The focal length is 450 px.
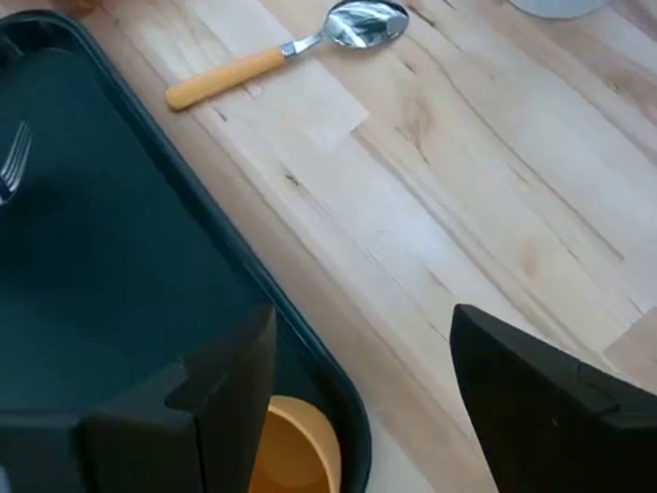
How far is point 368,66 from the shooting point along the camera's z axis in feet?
1.08

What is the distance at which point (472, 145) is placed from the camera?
0.31 metres

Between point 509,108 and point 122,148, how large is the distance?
28.6 centimetres

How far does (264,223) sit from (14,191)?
0.670 feet

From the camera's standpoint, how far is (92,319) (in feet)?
1.02

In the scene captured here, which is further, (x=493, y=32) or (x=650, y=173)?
(x=493, y=32)

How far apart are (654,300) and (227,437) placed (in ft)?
0.98

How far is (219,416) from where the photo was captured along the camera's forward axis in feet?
0.22

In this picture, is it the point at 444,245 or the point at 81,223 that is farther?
the point at 81,223

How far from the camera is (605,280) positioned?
28.0 centimetres

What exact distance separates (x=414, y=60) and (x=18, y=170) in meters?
0.32

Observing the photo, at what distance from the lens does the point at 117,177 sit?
33.3 cm

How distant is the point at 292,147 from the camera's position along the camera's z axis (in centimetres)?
32.3

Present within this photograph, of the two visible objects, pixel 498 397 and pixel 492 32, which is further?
pixel 492 32

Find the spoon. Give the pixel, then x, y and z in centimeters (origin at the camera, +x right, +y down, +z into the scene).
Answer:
[277, 55], at (-3.9, -14.3, 33.2)

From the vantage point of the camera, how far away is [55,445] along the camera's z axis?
34 millimetres

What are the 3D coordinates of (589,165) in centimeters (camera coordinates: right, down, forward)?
(17.3, -5.4, 29.7)

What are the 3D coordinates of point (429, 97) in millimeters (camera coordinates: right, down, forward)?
(72, -106, 319)
